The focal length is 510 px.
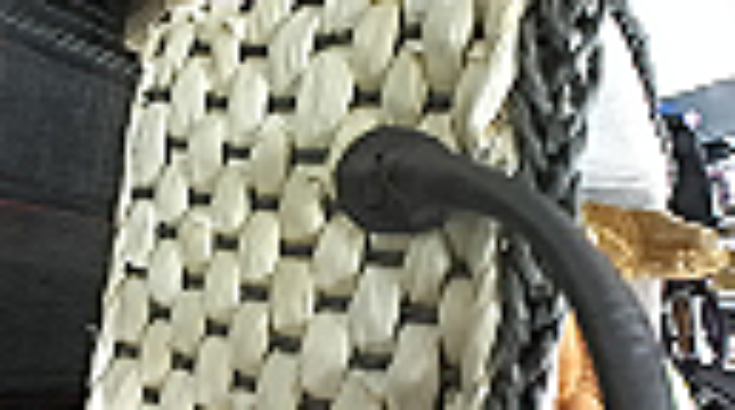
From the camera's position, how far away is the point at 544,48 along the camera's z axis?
0.12 metres

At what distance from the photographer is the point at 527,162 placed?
0.12 meters

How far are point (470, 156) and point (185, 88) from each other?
4.51 inches

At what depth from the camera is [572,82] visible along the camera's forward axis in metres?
0.12

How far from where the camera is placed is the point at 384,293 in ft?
0.47

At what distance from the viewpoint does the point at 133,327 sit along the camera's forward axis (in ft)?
0.64

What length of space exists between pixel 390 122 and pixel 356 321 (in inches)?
2.30

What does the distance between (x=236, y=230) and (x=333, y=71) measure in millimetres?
62

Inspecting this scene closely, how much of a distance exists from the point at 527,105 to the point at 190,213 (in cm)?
12.2

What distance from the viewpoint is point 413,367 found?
5.37 inches

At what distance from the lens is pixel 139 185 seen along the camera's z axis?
0.20m

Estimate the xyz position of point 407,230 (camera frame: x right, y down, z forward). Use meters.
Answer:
(0.011, 0.007, 0.137)

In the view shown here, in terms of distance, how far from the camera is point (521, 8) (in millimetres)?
127

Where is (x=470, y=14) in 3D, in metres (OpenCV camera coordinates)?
(0.027, -0.049, 0.134)

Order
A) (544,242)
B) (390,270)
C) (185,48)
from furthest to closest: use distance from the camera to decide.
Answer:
1. (185,48)
2. (390,270)
3. (544,242)

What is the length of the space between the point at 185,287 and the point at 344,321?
6.8cm

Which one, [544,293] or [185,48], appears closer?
[544,293]

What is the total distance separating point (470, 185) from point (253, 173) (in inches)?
3.38

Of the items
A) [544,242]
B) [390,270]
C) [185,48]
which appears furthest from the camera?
[185,48]

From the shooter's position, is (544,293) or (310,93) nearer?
(544,293)

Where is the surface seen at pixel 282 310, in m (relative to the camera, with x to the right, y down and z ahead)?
(-0.027, 0.034, 0.162)

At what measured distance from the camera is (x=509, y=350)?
118mm
